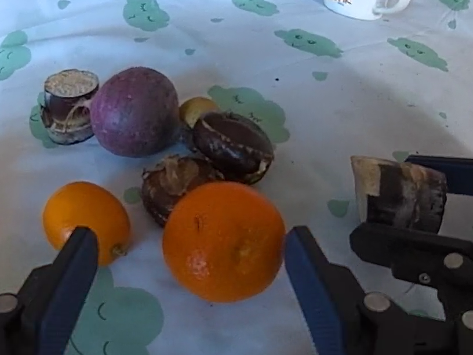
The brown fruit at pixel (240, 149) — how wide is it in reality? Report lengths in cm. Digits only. 4.1
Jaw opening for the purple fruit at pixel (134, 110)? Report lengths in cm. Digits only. 4.6
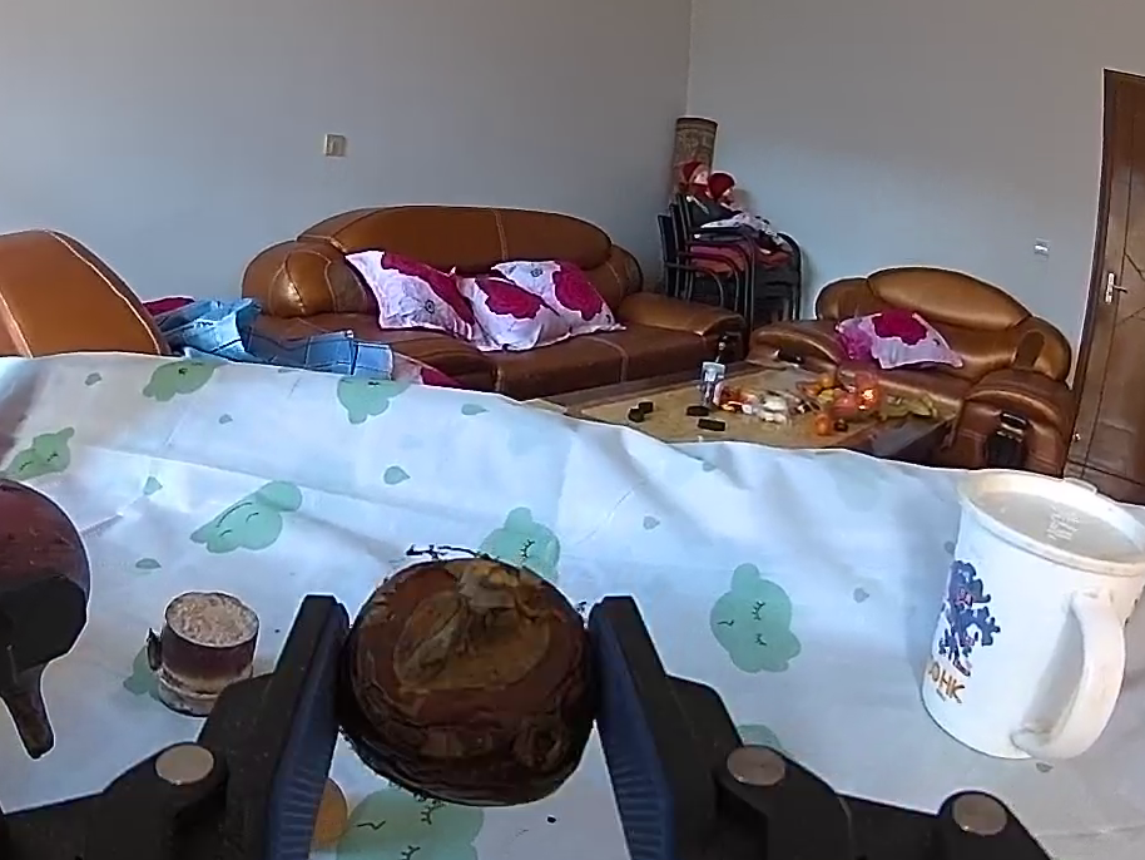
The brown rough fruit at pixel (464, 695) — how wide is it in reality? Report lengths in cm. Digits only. 3.6
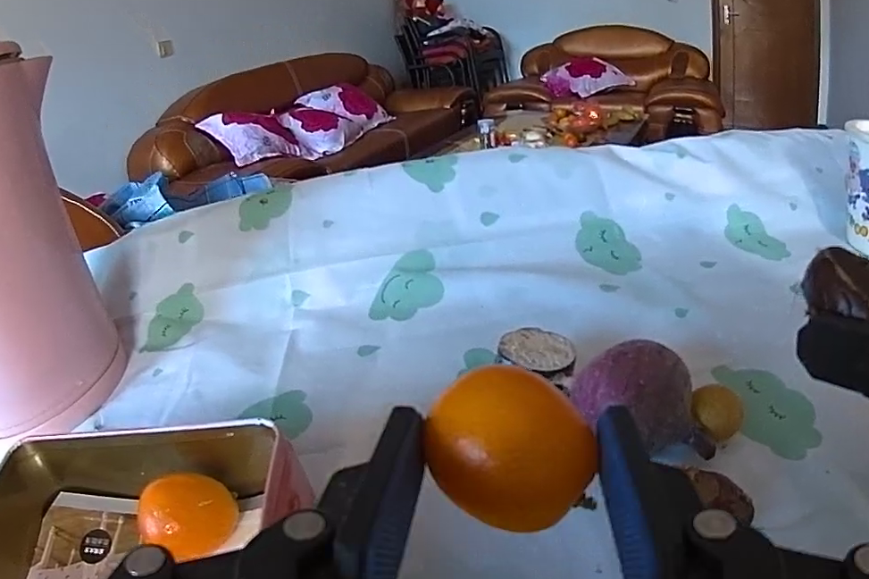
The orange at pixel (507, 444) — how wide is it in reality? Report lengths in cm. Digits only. 3.7
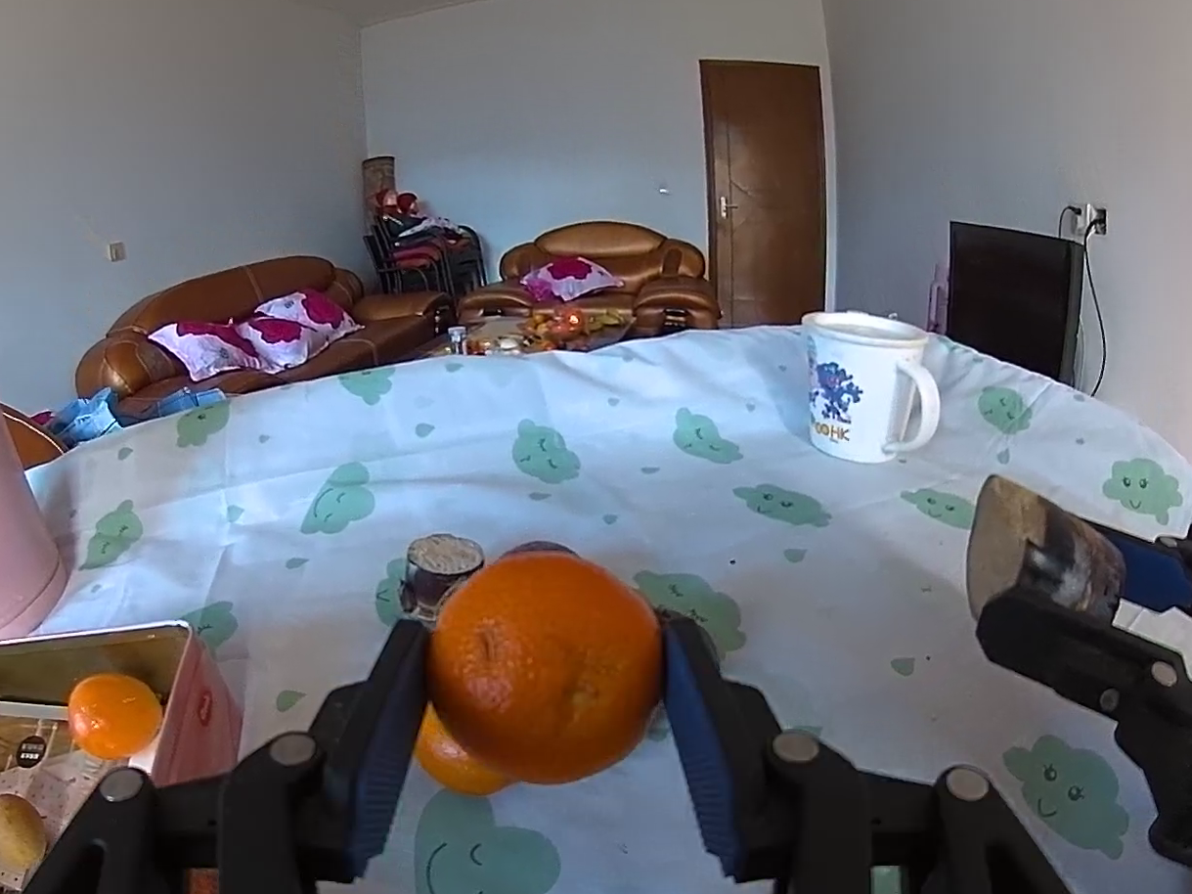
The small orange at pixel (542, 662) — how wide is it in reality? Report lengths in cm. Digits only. 4.3
